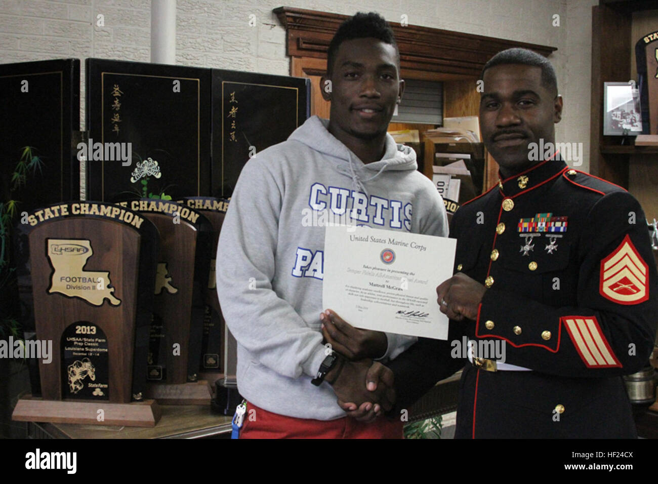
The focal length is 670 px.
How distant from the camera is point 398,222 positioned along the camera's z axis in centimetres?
151

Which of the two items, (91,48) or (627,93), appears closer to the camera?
(91,48)

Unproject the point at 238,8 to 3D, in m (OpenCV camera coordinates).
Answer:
(-0.42, -1.09, 3.12)

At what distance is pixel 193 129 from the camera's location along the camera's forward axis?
2047 mm

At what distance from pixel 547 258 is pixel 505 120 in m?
0.28

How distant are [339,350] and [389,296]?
6.0 inches

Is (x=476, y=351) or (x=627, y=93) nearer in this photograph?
(x=476, y=351)

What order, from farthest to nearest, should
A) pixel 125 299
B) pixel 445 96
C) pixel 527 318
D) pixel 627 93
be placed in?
pixel 445 96
pixel 627 93
pixel 125 299
pixel 527 318

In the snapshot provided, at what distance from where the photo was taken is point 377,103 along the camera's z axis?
148 centimetres

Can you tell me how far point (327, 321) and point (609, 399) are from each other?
562mm

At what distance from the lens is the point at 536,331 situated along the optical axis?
1.23 metres

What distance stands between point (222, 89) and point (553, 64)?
10.6 ft

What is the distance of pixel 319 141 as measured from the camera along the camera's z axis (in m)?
1.51

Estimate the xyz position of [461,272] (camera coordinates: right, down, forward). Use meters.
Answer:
(0.29, 0.07, 1.47)

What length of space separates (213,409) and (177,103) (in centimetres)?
92

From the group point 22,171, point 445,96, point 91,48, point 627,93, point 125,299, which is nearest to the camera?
point 125,299

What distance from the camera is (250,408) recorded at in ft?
4.75

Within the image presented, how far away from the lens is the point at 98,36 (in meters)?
2.77

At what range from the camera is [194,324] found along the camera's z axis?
1708 mm

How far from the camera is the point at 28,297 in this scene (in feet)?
5.10

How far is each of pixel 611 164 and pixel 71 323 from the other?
9.52 ft

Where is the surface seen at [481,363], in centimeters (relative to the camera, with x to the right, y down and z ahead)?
(31, 24, 135)

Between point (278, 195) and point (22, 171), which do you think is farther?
point (22, 171)
